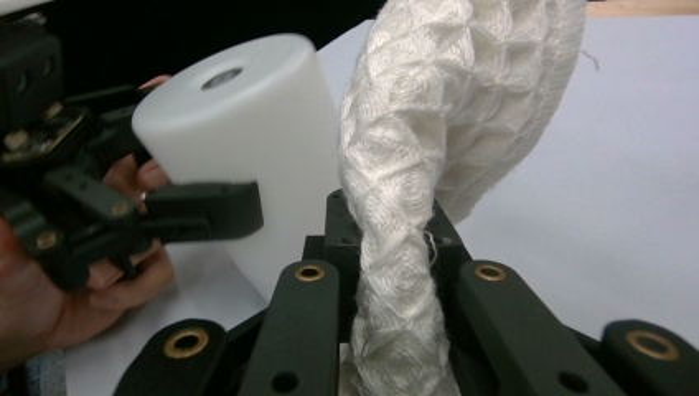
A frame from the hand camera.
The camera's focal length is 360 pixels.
- further back: the cloth near (460, 99) or the point at (592, 129): point at (592, 129)
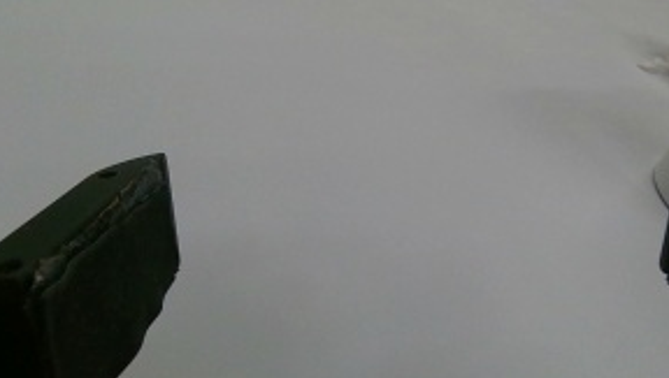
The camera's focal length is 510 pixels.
- further back: the point at (31, 205) or the point at (26, 362): point at (31, 205)
